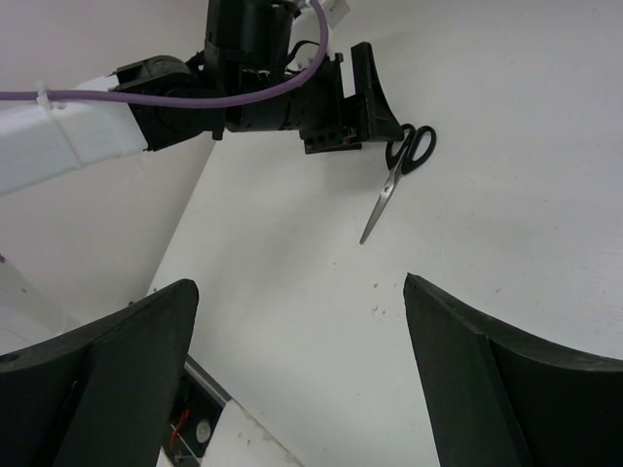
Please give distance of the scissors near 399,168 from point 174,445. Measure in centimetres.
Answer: Approx. 49.4cm.
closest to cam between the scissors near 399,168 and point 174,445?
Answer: The scissors near 399,168.
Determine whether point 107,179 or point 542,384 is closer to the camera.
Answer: Point 542,384.
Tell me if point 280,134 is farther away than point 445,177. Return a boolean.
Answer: True
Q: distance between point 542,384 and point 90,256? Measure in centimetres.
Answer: Approx. 82.7cm.
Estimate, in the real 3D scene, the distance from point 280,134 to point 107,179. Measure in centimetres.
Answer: Approx. 35.4cm.
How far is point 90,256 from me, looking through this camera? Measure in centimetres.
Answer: Approx. 74.0cm.
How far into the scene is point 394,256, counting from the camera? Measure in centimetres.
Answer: Approx. 42.1cm.
